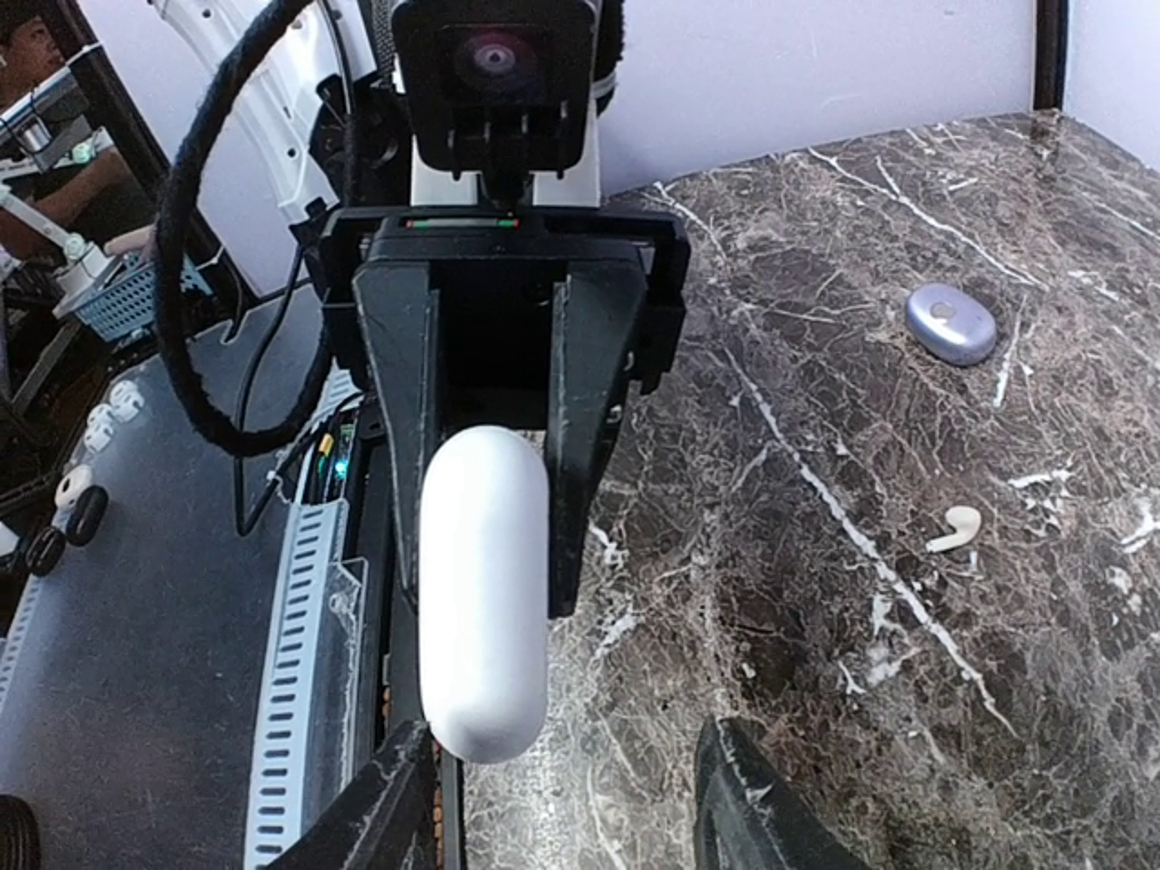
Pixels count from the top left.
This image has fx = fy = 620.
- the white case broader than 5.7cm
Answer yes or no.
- no
